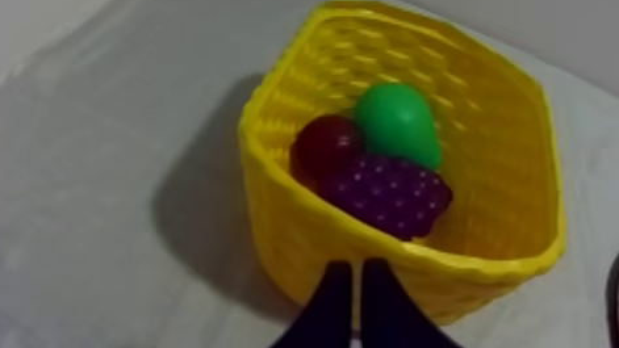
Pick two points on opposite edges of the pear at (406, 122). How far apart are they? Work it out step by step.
True size ~ 6.3 cm
Opposite edges: (355, 107), (437, 132)
Apparent size = sqrt((437 - 355)**2 + (132 - 107)**2) = 86 px
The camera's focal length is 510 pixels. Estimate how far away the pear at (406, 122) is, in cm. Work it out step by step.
Distance from the camera = focal length * true size / apparent size = 510 * 6.3 / 86 = 37.4 cm
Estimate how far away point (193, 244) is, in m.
0.305
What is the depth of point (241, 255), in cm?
30.7
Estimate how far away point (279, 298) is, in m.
0.291
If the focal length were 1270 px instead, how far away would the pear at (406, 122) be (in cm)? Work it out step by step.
Distance from the camera = focal length * true size / apparent size = 1270 * 6.3 / 86 = 93.0 cm
